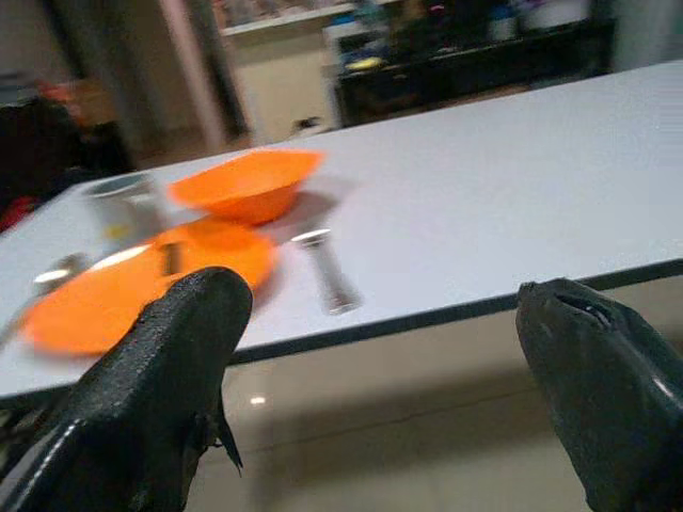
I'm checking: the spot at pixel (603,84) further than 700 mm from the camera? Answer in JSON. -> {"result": true}
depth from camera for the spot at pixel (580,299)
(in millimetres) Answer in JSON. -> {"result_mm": 80}
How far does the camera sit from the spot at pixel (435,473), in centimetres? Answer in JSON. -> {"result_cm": 81.2}
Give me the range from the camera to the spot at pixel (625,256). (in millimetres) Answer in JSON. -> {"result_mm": 348}
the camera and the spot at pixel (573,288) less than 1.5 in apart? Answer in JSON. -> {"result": false}
